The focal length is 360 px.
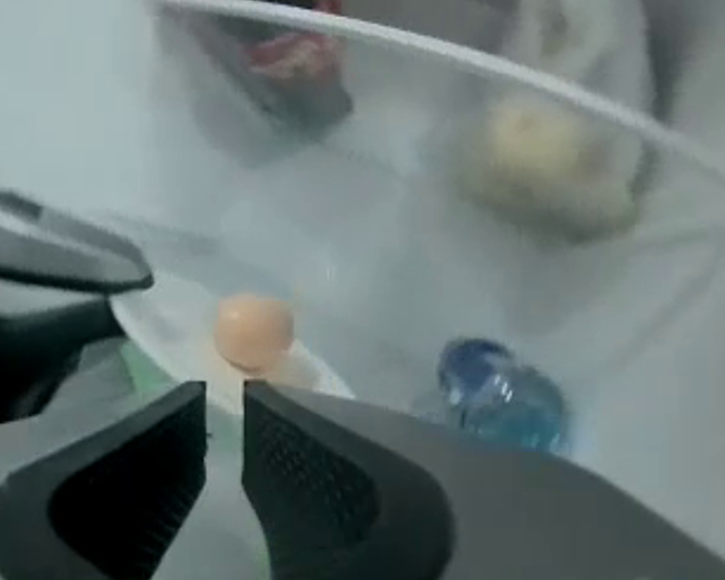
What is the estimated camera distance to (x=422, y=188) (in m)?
0.44

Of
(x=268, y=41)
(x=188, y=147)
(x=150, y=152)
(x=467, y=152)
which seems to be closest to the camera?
(x=268, y=41)

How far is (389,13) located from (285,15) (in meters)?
0.30

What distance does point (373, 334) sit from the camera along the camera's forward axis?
44.6 centimetres

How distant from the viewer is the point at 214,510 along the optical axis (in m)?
0.42

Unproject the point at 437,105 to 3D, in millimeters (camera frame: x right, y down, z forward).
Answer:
(104, -219, 427)

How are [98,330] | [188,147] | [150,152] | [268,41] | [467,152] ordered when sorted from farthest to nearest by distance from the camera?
1. [467,152]
2. [188,147]
3. [150,152]
4. [268,41]
5. [98,330]

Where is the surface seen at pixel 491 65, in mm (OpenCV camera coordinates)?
(69, -102, 160)

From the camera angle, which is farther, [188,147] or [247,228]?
[247,228]

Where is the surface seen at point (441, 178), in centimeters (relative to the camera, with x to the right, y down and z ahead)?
(9.8, -12.7, 43.2)

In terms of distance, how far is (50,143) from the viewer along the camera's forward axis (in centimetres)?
17.4

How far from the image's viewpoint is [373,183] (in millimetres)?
448

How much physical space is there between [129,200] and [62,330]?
21.2 centimetres

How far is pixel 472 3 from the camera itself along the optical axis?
0.34 meters

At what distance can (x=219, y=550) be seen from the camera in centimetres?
40.9

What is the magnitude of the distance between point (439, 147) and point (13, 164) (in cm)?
43.6

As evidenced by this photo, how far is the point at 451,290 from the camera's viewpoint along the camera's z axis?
1.426 ft

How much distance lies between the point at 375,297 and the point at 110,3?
1.313 feet

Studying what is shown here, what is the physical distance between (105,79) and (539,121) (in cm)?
33.0

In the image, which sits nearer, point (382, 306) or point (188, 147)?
point (188, 147)

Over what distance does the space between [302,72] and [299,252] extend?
0.23 meters

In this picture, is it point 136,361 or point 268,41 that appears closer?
point 268,41

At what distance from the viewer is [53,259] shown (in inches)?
3.60
